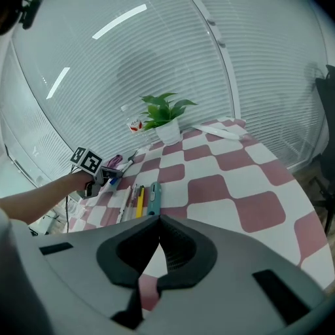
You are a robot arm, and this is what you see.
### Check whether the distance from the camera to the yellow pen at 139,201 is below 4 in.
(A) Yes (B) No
(B)

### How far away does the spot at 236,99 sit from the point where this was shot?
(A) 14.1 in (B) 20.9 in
(A)

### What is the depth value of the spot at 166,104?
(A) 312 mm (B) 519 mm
(A)

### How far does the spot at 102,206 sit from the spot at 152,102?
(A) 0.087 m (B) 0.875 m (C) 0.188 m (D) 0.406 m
(D)

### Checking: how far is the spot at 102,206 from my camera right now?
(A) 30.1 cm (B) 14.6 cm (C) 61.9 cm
(A)

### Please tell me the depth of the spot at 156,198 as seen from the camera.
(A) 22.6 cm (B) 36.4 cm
(A)

